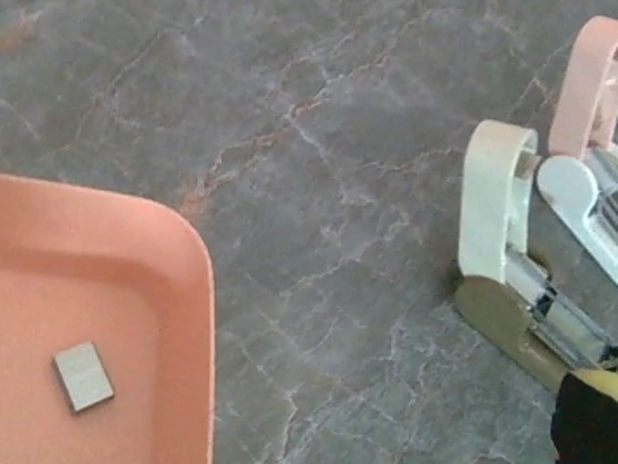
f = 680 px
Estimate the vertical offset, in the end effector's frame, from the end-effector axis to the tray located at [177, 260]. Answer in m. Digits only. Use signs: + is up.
-0.043

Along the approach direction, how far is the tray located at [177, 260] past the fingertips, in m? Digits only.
0.098

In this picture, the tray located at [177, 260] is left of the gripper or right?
left

